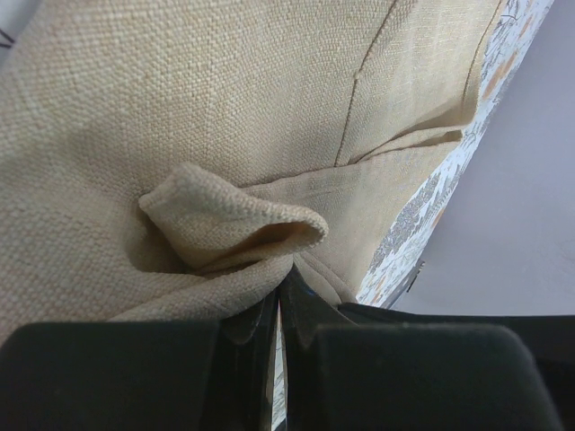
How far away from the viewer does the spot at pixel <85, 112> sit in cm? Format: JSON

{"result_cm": 6.5}

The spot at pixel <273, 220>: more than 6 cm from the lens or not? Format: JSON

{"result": true}

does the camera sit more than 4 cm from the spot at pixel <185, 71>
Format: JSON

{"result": true}

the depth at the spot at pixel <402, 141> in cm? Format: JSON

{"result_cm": 19.6}

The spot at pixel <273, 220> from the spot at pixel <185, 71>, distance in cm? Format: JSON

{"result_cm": 4.2}

